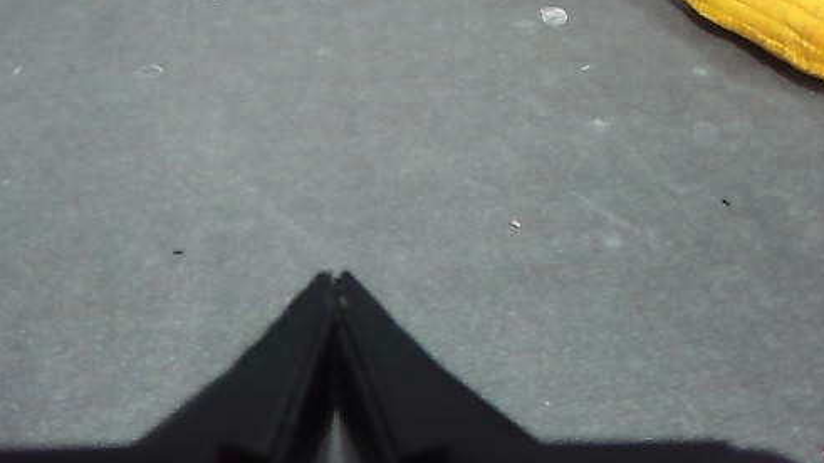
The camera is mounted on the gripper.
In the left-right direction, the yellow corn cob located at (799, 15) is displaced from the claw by 22cm to the right.
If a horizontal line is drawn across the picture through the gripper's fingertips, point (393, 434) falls below it.
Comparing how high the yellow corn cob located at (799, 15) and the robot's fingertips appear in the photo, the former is higher.
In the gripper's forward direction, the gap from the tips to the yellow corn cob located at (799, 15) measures 26cm.
